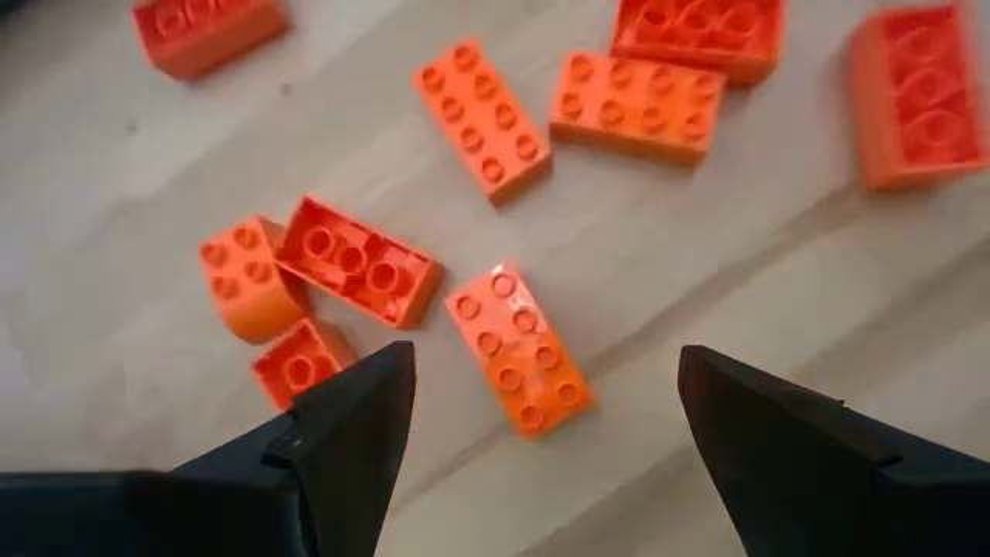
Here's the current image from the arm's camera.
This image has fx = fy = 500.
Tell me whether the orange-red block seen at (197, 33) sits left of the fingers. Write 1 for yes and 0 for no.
1
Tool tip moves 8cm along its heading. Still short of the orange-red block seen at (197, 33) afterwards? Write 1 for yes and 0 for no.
1
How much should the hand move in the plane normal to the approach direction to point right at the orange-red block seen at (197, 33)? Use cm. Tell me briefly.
Go 15.1cm left and 8.6cm up.
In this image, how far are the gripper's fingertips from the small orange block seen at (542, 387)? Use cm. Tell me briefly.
Looks like 8.7cm.
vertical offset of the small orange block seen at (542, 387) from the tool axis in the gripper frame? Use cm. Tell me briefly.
It's 4.8cm down.
